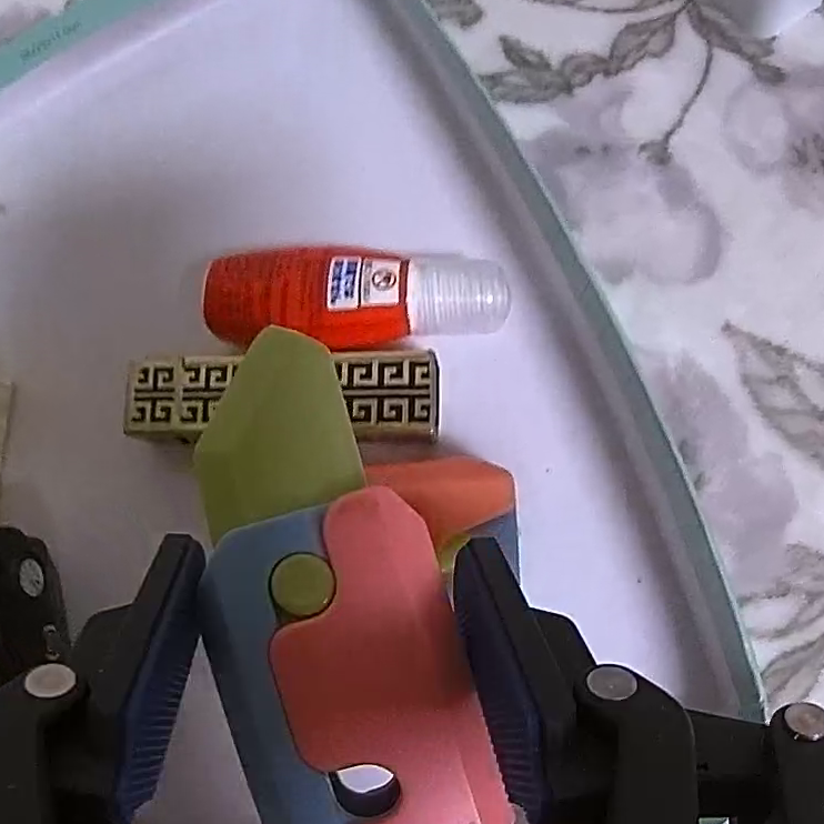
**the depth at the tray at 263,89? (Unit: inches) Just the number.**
8.3

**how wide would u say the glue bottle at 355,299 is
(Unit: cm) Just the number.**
2.5

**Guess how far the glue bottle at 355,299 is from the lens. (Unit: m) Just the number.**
0.161

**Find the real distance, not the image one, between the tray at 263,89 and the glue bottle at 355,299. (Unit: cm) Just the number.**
9.3

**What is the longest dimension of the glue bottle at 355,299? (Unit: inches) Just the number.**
3.0

